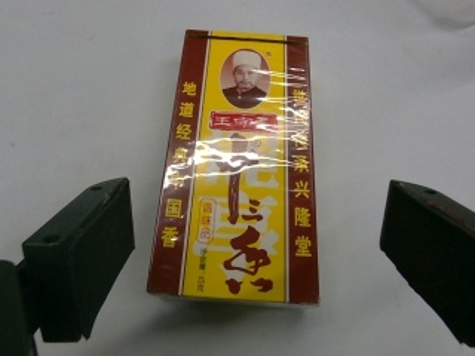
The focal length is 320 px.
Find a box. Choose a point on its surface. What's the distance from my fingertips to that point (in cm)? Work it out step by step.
Where the fingertips would meet: pixel (253, 199), depth ≈ 11.4 cm
Box: pixel (235, 251), depth ≈ 11.6 cm
Forward = object depth − fingertip depth = 11.6 − 11.4 = 0.2 cm
Right of the fingertips ≈ -0.6 cm
Down from the fingertips ≈ 1.9 cm
Straight-line distance = √(forward² + right² + down²) = √(0.2² + (-0.6)² + 1.9²) = 2.0 cm
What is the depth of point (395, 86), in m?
0.17
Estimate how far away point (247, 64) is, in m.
0.15
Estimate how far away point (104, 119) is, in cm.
16.2
